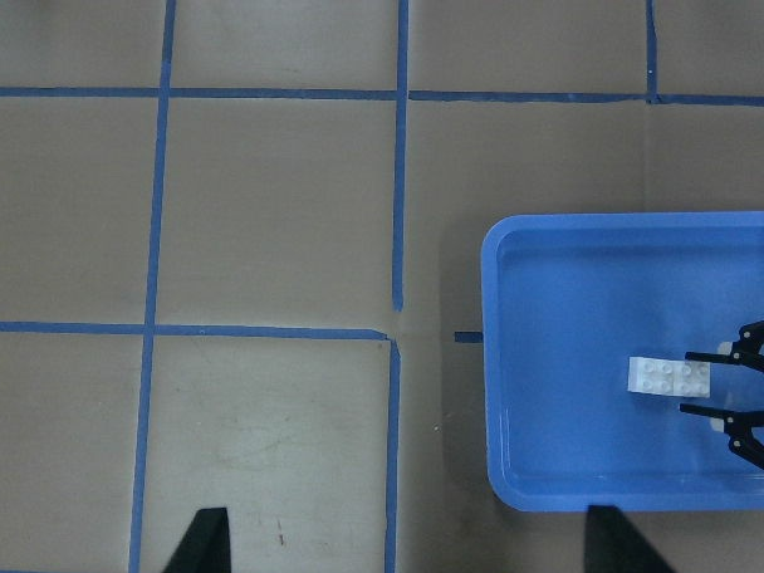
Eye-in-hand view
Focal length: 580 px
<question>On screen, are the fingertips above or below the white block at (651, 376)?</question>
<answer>below</answer>
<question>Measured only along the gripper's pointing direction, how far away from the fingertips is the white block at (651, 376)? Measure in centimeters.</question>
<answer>36.3 cm</answer>
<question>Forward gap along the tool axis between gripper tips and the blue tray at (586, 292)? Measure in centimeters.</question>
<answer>39.7 cm</answer>
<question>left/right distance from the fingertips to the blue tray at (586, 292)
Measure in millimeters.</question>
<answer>right: 197 mm</answer>
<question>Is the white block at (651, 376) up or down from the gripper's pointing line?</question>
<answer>down</answer>
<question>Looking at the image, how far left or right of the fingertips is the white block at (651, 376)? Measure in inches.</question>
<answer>right: 9.7 in</answer>
